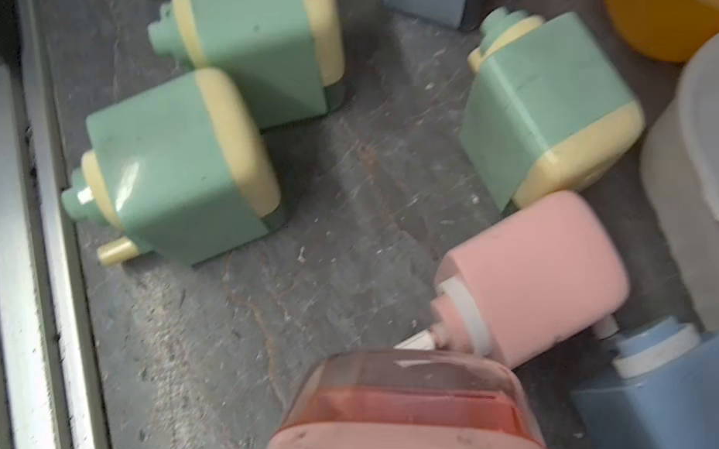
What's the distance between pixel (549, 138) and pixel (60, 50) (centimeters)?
28.7 centimeters
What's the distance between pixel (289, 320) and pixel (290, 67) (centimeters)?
12.0 centimeters
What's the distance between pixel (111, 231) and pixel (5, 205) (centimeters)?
6.1 centimeters
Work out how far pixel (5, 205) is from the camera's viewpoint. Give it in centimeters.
30.7 centimeters
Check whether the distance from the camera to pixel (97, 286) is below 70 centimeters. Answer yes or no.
yes
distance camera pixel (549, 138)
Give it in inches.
8.8 inches
